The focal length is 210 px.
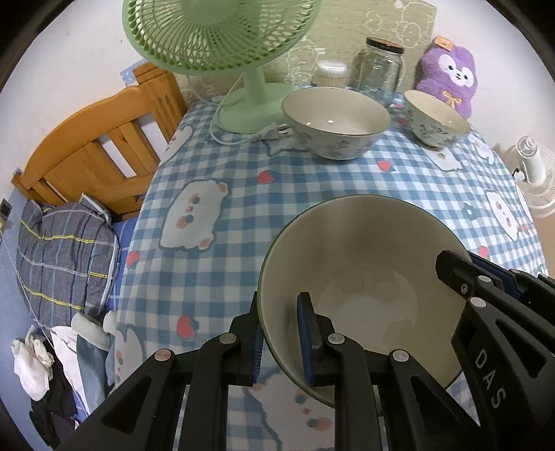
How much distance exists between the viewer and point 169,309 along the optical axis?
181mm

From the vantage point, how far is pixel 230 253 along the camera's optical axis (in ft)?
0.672

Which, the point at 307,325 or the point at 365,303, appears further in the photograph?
the point at 365,303

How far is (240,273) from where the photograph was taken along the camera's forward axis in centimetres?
19.6

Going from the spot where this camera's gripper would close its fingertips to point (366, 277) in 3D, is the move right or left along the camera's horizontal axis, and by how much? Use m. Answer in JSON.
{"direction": "right", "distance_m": 0.061}

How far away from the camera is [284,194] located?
233 millimetres

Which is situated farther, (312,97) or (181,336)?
(312,97)

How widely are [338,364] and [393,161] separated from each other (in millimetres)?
278

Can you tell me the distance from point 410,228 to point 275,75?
41.6 centimetres

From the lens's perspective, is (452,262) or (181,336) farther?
(181,336)

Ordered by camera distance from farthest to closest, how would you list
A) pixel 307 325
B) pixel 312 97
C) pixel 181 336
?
pixel 312 97, pixel 181 336, pixel 307 325

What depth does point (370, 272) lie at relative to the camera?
139mm

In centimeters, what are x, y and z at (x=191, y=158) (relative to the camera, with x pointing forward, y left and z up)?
(27.6, 12.8, 12.3)

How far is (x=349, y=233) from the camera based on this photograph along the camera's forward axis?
0.443 ft

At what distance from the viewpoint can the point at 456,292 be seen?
0.095 meters

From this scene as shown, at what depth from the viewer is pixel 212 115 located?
1.084 ft

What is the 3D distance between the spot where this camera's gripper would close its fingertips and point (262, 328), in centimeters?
4.6

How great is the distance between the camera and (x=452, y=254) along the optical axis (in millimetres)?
97

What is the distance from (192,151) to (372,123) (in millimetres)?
256

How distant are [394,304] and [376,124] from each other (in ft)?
0.675

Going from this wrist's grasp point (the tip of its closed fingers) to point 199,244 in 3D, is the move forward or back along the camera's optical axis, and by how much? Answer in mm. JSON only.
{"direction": "forward", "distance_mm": 81}

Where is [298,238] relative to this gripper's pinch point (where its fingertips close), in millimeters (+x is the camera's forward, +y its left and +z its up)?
(-9, -11, 37)

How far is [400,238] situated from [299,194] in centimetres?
13.2

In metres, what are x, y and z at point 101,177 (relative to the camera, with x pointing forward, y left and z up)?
(0.495, 0.587, 0.214)

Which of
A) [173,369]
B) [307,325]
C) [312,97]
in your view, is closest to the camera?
[173,369]

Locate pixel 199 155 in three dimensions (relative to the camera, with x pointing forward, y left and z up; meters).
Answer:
(0.275, 0.117, 0.125)

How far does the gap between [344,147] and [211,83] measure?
0.359 m
